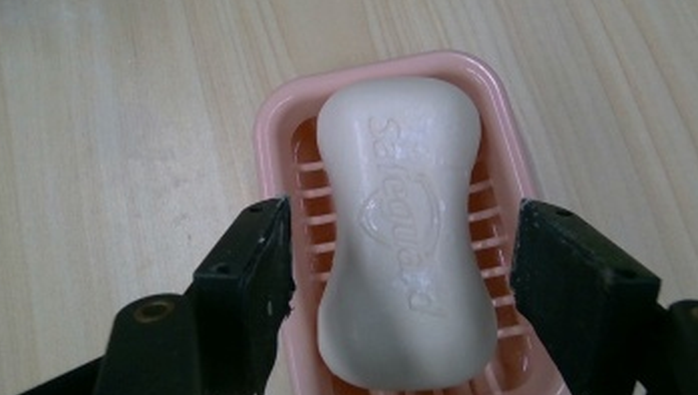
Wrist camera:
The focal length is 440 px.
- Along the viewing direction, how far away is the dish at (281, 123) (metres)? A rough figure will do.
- 0.14 meters
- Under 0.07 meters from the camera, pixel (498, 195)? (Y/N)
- N
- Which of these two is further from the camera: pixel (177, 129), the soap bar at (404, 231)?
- pixel (177, 129)
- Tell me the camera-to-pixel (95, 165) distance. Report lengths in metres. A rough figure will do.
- 0.18 meters
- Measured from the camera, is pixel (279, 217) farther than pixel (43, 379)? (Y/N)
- N
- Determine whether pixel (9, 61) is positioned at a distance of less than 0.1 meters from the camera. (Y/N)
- N
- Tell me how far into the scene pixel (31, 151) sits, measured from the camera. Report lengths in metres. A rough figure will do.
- 0.18 meters
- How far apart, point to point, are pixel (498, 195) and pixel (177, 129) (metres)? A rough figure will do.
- 0.13 meters
